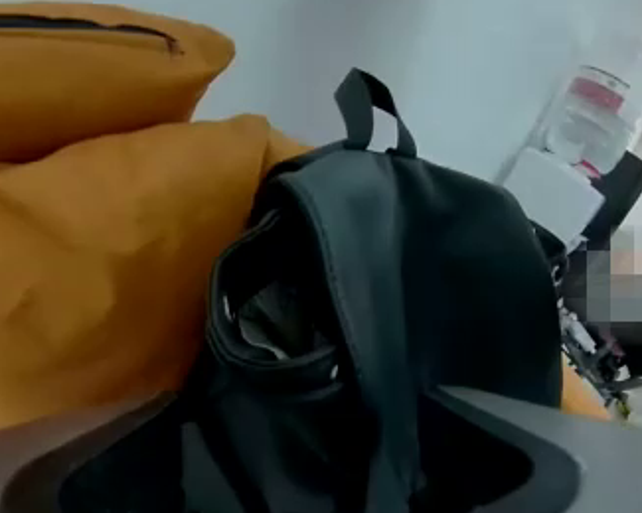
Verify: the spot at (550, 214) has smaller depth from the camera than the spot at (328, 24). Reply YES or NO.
NO

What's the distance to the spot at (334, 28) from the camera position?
35.9 centimeters

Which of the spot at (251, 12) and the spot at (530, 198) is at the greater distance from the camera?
the spot at (530, 198)

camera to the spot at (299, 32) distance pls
34.1 centimeters

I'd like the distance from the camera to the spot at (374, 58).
42.4 centimeters

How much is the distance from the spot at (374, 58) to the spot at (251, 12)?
21.4 centimeters

